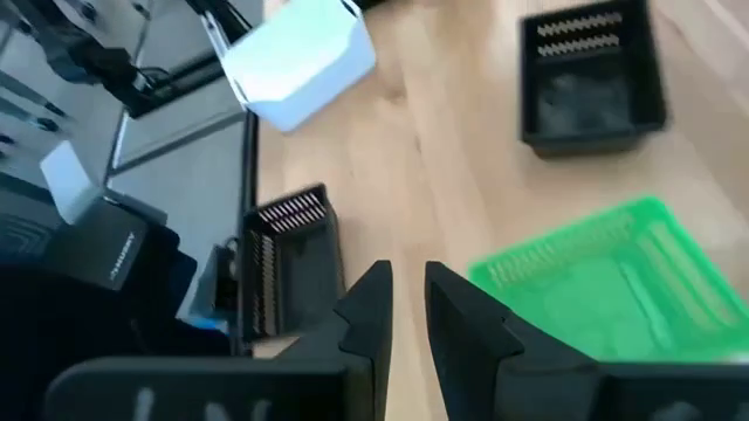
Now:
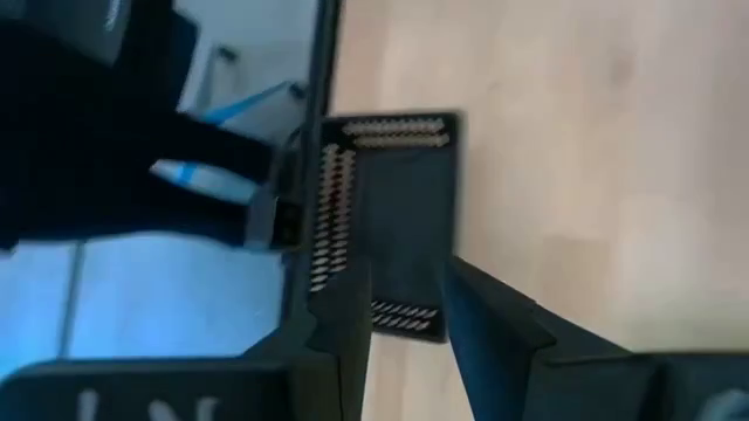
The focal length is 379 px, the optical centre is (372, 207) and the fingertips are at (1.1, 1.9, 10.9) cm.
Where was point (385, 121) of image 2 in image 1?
[285, 203]
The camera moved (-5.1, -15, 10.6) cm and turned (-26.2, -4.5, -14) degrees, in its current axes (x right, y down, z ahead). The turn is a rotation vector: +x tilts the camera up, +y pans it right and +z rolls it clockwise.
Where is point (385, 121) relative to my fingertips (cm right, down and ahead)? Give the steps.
In image 1: (285, 203)
Lens distortion: small
Without the rotation = (285, 203) rotated by (26.2, 4.5, 14) degrees = (334, -2)
Disparity in y = -2 - 121 = -123 px
Pixels from centre = -2 - 207 = -209 px
Depth = (focal length × move down - pixels from centre × move ahead) / disparity = (379 × (-15) - (-209) × 10.6) / (-123) = (-5685 - (-2215.4)) / (-123) = -3469.6 / (-123) = 28.2 cm
Right of the camera = (x - centre x) × depth / focal length = (385 - 372) × 28.2 / 379 = 1.0 cm
Down from the camera = (y - centre y) × depth / focal length = (121 - 207) × 28.2 / 379 = -6.4 cm
From the fingertips = (right, down, depth) - fingertips = (1.0, -6.4, 28.2) - (1.1, 1.9, 10.9) = (-0.1, -8.3, 17.3) cm
Is that point where the fingertips would close? no
